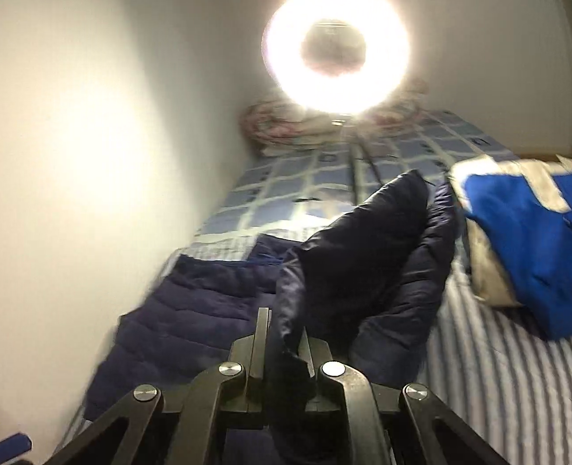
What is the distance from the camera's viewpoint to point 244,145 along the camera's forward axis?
1064 millimetres

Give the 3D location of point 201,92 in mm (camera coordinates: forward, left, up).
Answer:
(804, 281, 474)

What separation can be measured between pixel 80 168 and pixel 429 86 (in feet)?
4.866

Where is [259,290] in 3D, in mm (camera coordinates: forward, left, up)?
(390, 38, -84)

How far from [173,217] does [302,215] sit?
328 mm

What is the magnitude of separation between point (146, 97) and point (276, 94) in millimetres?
608

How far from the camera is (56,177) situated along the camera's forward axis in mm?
356

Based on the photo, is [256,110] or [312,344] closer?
[312,344]

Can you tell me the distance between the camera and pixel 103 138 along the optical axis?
1.504 feet

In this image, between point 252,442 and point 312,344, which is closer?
point 312,344

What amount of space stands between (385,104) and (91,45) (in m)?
0.967

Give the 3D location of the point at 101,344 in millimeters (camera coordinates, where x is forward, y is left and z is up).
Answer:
(405, 351, -214)

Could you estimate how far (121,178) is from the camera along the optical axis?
1.666ft

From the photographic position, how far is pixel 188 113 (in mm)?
744

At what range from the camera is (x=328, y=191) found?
677 millimetres

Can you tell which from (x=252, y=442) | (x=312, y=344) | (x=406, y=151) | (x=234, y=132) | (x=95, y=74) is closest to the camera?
(x=312, y=344)

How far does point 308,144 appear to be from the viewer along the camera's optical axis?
1.057 meters

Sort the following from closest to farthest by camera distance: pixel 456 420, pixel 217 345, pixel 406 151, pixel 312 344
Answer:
pixel 456 420 → pixel 312 344 → pixel 217 345 → pixel 406 151

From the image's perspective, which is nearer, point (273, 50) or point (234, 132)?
point (273, 50)

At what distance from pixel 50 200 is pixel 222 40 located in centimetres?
99.0

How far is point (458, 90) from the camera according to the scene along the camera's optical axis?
1.088 metres

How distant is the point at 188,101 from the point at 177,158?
0.208 meters

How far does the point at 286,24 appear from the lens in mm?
470
